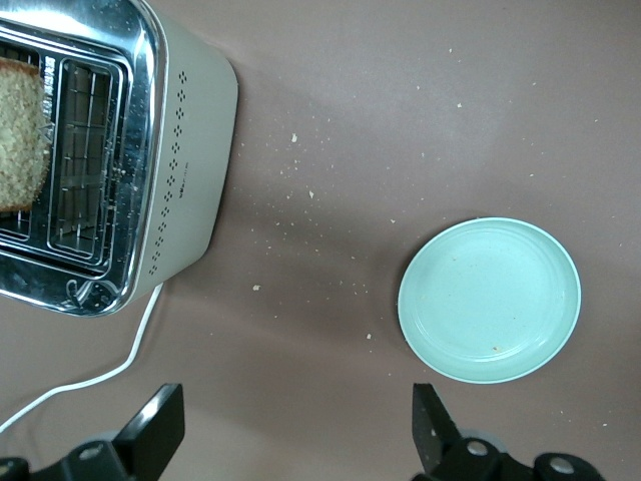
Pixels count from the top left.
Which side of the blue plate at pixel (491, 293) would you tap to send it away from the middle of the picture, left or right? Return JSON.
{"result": "left"}

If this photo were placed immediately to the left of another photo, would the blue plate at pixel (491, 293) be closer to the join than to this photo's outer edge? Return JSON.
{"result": "yes"}

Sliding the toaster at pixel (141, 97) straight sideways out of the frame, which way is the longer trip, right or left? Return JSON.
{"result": "right"}

